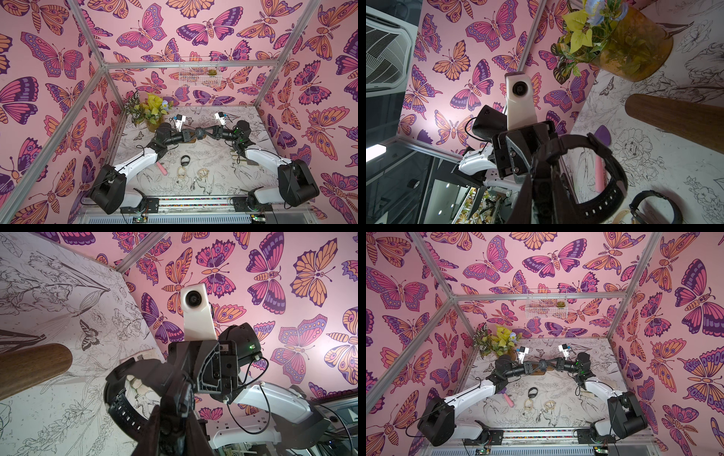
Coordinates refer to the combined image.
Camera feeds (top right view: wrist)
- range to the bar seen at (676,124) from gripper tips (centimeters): 22.5
